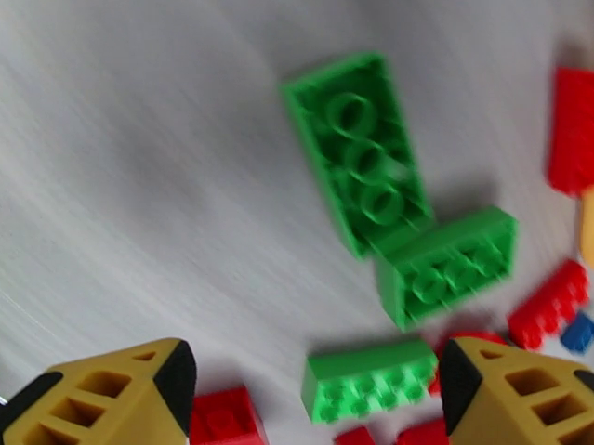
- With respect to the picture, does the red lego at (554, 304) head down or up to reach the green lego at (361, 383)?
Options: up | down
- down
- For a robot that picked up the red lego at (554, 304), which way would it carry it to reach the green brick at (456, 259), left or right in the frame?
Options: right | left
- left
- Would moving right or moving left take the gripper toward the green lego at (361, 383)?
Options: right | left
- right
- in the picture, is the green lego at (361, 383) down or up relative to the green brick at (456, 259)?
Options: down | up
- down
